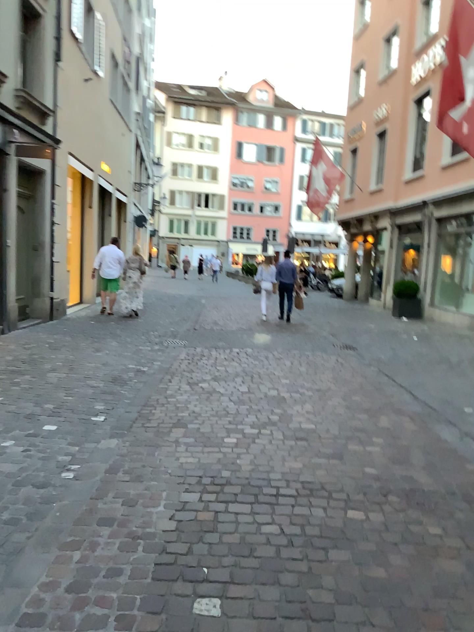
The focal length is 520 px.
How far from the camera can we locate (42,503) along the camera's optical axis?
288 centimetres

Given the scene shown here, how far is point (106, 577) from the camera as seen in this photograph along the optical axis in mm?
2193

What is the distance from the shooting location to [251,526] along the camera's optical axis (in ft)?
8.75

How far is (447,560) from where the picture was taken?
97.0 inches

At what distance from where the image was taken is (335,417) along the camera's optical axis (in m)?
4.74

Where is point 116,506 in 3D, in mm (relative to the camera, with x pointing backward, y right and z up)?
(-2846, -654, -1073)

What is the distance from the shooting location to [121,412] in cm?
454

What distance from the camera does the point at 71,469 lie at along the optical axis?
131 inches

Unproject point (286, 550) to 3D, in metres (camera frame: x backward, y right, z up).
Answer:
(-2.45, 0.24, -1.13)

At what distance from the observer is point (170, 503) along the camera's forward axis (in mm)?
2883

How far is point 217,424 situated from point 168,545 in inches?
75.0

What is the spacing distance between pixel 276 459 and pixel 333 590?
146 cm

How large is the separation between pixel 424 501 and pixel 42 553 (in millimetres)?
2129

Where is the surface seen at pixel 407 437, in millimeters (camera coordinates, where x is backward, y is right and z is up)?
(-4297, 1409, -1052)

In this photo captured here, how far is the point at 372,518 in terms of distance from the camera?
2.82 metres
